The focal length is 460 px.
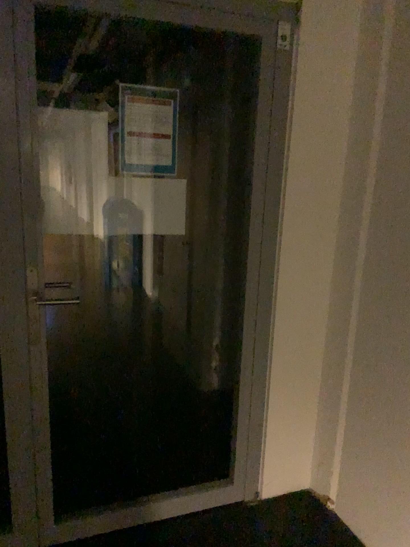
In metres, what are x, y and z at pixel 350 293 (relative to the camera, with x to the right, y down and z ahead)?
(0.60, 0.10, 1.88)

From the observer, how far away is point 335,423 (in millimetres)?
2006

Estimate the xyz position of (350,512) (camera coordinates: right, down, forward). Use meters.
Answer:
(0.63, 1.05, 1.95)

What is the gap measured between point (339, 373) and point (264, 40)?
4.52 feet

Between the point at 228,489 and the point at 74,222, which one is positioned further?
the point at 228,489

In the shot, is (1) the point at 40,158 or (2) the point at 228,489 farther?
(2) the point at 228,489

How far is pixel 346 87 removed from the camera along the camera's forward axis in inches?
70.4

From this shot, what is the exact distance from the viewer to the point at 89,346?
150 inches

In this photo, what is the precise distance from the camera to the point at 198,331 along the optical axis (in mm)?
3207

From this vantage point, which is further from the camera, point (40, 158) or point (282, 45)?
point (282, 45)

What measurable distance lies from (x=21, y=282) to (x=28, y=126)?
518mm

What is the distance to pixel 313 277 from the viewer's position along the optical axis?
193cm

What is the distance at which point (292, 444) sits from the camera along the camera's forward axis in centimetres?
212

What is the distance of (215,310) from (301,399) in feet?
3.35

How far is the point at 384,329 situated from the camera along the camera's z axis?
5.67 feet

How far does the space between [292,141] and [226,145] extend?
1.06m

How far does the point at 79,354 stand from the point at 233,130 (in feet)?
6.96

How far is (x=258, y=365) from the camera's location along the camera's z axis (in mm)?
1950

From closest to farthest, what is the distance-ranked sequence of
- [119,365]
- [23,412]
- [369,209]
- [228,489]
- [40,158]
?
[40,158], [23,412], [369,209], [228,489], [119,365]

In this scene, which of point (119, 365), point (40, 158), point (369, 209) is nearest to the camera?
point (40, 158)

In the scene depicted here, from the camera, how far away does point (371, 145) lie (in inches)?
68.8

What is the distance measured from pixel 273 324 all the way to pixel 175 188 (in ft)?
2.32

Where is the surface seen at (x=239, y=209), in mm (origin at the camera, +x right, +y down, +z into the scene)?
(218, -361, 2834)
